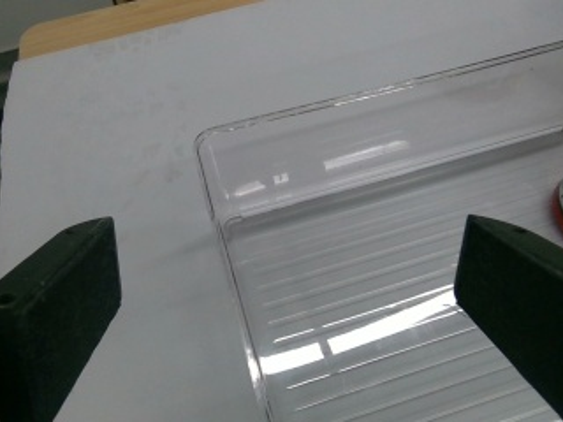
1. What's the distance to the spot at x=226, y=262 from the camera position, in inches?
8.7 in
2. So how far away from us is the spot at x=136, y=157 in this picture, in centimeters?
26.5 cm
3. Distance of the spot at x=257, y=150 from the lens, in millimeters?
267 mm
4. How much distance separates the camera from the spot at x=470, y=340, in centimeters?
19.9 cm
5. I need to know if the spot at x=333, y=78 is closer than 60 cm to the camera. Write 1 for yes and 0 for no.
1
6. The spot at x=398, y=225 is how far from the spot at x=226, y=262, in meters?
0.105 m
